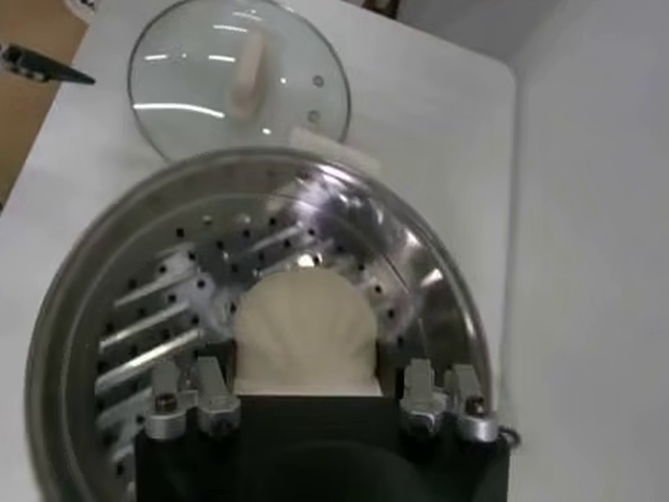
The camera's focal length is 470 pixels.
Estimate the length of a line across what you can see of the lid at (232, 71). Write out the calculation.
Real size ≈ 27.7 cm
Edge pixels: (129, 83), (338, 59)
Size in the image = √((338 - 129)² + (83 - 59)²) = 210 px
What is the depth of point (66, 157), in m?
0.531
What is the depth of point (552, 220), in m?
0.572
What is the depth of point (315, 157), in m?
0.339
